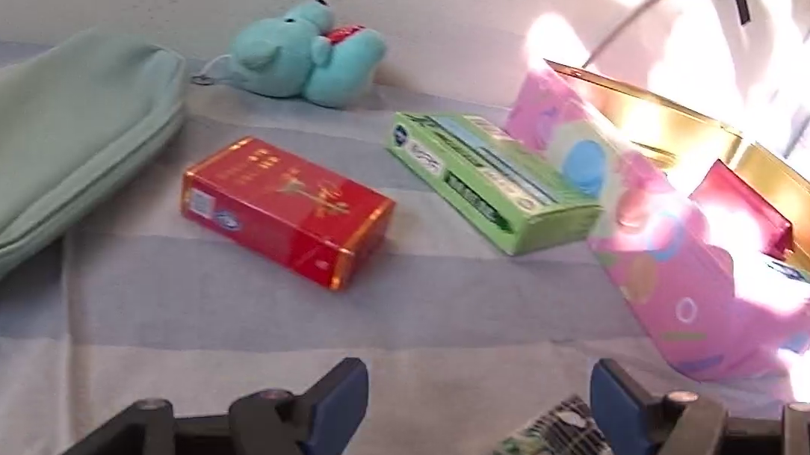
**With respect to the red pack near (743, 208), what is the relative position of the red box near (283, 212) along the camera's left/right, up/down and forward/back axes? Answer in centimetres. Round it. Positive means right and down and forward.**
-31, +2, -21

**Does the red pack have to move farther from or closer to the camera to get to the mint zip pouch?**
closer

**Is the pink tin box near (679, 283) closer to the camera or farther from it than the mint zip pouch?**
farther

